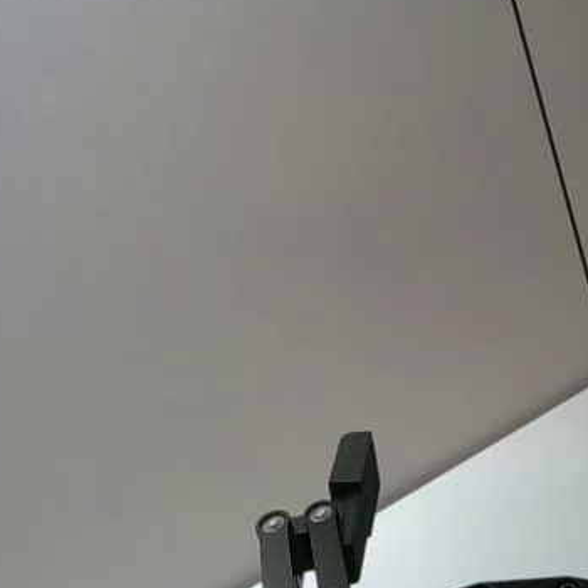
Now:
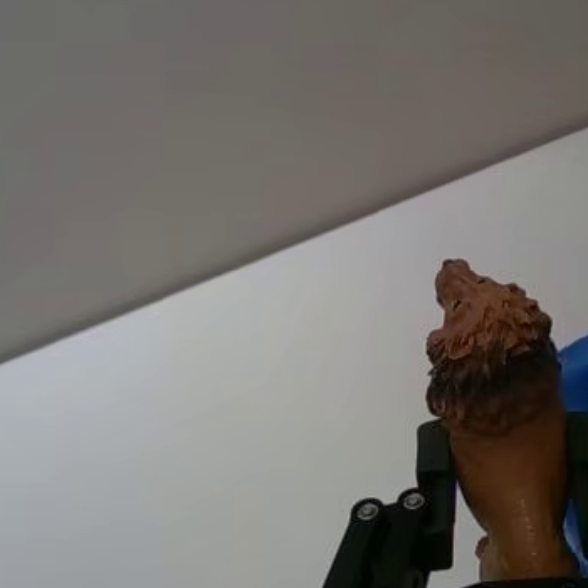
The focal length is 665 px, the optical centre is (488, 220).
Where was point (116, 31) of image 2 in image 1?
[152, 375]
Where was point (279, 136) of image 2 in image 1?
[296, 446]
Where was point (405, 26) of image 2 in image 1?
[401, 329]
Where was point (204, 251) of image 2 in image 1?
[228, 572]
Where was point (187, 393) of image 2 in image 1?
out of view
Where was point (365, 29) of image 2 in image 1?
[366, 338]
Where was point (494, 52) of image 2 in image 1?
[485, 338]
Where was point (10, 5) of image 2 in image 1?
[67, 370]
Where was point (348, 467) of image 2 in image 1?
out of view
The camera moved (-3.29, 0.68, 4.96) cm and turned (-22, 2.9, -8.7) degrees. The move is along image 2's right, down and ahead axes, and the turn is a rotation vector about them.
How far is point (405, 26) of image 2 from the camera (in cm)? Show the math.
Same point in image 1: (401, 329)
Lens distortion: small
Corrected for the turn = (401, 329) rotated by (22, -2.9, 8.7) degrees = (369, 53)
Shift in x = 369 - 405 = -36 px
Pixels from centre = 369 - 488 = -119 px
Depth = (focal length × move right - pixels from centre × move ahead) / shift = (665 × (-3.29) - (-119) × 4.96) / (-36) = (-2187.85 - (-590.24)) / (-36) = -1597.61 / (-36) = 44.4 cm
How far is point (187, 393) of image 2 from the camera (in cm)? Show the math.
Same point in image 1: out of view, so can't triangulate
Depth ≈ 37.0 cm
